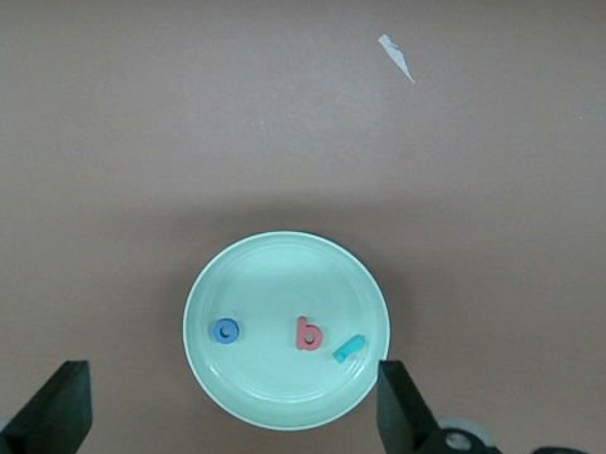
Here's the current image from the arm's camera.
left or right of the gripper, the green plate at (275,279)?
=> right
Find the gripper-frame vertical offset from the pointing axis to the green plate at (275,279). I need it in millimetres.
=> 57 down
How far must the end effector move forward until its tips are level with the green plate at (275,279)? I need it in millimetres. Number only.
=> 317
